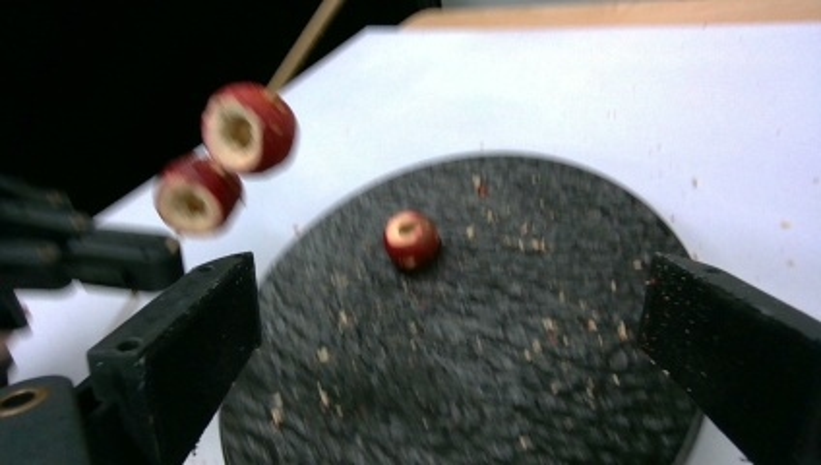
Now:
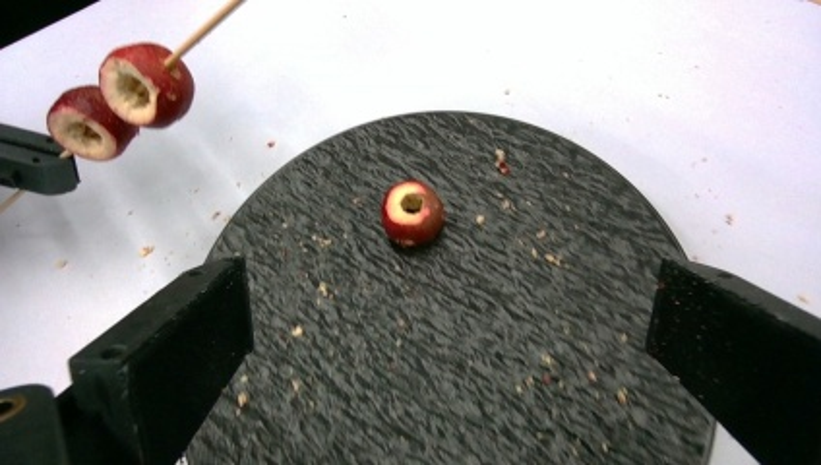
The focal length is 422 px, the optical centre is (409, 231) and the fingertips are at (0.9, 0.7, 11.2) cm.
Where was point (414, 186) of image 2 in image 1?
[407, 214]
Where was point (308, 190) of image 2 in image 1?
[324, 246]
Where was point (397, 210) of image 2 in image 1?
[395, 235]
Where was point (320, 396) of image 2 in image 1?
[347, 406]
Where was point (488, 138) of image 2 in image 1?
[466, 173]
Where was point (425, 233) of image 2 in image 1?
[422, 252]
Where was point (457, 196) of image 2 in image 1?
[448, 221]
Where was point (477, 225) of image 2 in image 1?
[468, 240]
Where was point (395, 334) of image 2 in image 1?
[410, 341]
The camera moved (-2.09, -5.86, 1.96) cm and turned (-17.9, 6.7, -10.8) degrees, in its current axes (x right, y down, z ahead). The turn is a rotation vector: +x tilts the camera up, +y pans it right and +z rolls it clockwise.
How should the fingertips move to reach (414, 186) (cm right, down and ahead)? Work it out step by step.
Match in image 1: (407, 214)
Lens distortion: small
Without the rotation = (407, 214) rotated by (17.9, -6.7, 10.8) degrees = (372, 71)
Disparity in y = 71 - 186 = -115 px
Pixels from centre = 71 - 231 = -160 px
Depth = (focal length × move down - pixels from centre × move ahead) / disparity = (422 × (-5.86) - (-160) × 1.96) / (-115) = (-2472.92 - (-313.6)) / (-115) = -2159.32 / (-115) = 18.8 cm
Right of the camera = (x - centre x) × depth / focal length = (414 - 409) × 18.8 / 422 = 0.2 cm
Down from the camera = (y - centre y) × depth / focal length = (186 - 231) × 18.8 / 422 = -2.0 cm
Offset = (right, down, depth) - fingertips = (0.2, -2.0, 18.8) - (0.9, 0.7, 11.2) = (-0.7, -2.7, 7.6) cm
If I closed now, would that point be between the fingertips? no
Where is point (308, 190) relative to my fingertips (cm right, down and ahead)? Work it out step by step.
Match in image 1: (324, 246)
Lens distortion: small
Without the rotation = (324, 246) rotated by (17.9, -6.7, 10.8) degrees = (278, 87)
Disparity in y = 87 - 190 = -103 px
Pixels from centre = 87 - 231 = -144 px
Depth = (focal length × move down - pixels from centre × move ahead) / disparity = (422 × (-5.86) - (-144) × 1.96) / (-103) = (-2472.92 - (-282.24)) / (-103) = -2190.68 / (-103) = 21.3 cm
Right of the camera = (x - centre x) × depth / focal length = (308 - 409) × 21.3 / 422 = -5.1 cm
Down from the camera = (y - centre y) × depth / focal length = (190 - 231) × 21.3 / 422 = -2.1 cm
Offset = (right, down, depth) - fingertips = (-5.1, -2.1, 21.3) - (0.9, 0.7, 11.2) = (-6.0, -2.8, 10.1) cm
If I closed now, would that point be between the fingertips? no
